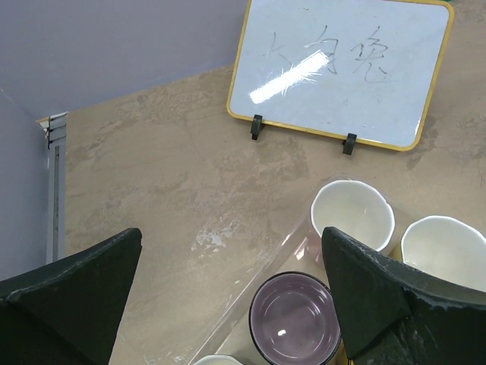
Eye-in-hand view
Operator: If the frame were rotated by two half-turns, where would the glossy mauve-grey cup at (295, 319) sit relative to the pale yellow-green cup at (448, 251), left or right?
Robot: left
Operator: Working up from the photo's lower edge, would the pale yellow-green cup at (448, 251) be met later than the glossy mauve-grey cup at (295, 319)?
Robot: yes
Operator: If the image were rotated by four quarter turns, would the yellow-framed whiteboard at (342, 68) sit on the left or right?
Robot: right
